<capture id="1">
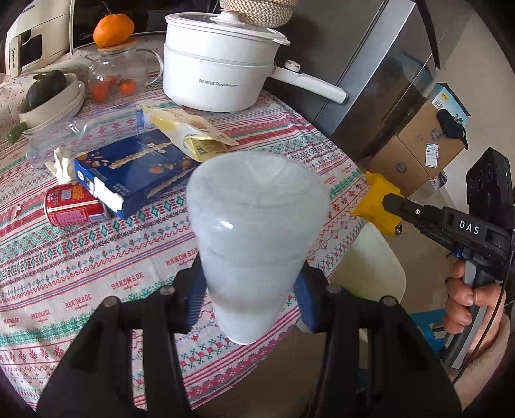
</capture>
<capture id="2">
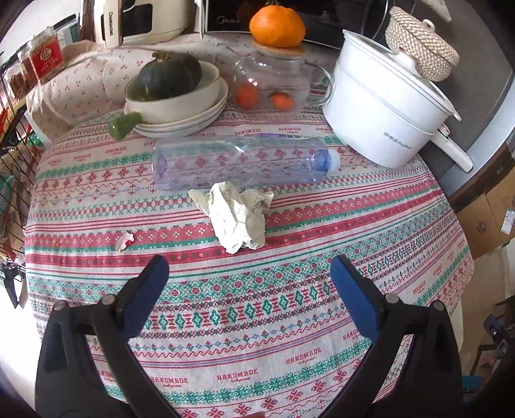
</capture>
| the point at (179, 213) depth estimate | 22.0cm |
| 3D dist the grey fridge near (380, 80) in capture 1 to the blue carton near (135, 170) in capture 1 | 58.6cm |
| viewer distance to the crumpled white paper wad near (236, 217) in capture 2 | 17.9cm |
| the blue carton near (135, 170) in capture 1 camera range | 17.0cm |
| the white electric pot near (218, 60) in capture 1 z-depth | 25.2cm |
